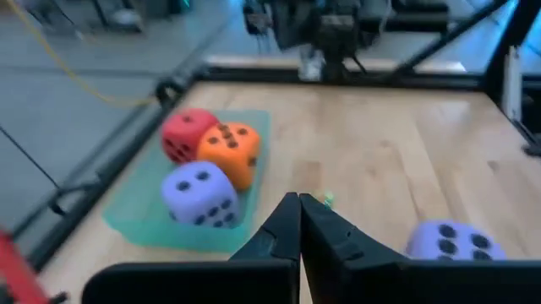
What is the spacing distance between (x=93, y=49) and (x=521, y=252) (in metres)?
4.259

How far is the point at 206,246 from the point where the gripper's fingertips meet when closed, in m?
0.287

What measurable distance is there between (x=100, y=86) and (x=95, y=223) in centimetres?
273.7

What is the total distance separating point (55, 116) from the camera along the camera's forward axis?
225.3 cm

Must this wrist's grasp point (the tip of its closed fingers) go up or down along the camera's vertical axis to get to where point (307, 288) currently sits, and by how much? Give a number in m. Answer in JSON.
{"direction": "down", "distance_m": 0.144}

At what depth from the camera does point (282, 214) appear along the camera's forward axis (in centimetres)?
8.4

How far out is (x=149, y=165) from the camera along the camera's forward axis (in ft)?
1.431

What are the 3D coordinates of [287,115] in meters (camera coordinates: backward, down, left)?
(-0.632, -0.091, -0.035)

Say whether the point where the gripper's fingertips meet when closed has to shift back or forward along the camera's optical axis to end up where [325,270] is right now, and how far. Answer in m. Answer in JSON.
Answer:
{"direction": "back", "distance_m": 0.039}

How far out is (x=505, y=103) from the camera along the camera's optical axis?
24.26 inches

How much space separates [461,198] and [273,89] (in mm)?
486

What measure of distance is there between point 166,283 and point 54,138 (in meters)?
2.554

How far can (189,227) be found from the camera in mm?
330

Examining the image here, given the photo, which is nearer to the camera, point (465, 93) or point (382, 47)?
point (465, 93)

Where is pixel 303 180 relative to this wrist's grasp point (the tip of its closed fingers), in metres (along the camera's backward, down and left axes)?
(-0.364, 0.025, -0.044)

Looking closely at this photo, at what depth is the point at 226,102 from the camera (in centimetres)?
68.1

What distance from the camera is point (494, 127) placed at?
22.73 inches

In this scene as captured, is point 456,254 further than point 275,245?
Yes

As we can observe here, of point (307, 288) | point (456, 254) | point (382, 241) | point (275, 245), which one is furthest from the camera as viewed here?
point (382, 241)

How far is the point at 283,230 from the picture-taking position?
0.240 feet

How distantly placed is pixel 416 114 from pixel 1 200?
218.7cm

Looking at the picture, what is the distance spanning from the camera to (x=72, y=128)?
2.098 metres

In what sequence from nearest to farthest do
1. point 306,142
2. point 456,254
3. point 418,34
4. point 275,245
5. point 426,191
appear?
point 275,245 < point 456,254 < point 426,191 < point 306,142 < point 418,34

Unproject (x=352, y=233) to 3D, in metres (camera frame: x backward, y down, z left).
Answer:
(-0.071, 0.021, -0.021)

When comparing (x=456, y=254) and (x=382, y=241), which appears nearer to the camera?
(x=456, y=254)

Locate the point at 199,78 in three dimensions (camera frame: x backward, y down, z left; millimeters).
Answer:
(-772, -215, 208)

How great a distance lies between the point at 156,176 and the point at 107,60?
3.379m
